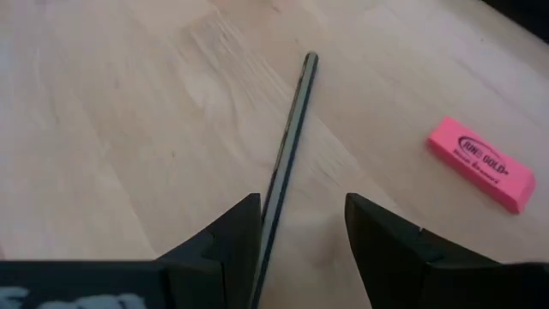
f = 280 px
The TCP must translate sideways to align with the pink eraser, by 3.3 inches to the right.
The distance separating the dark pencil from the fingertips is 1.4 inches.
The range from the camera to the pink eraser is 5.0 inches.
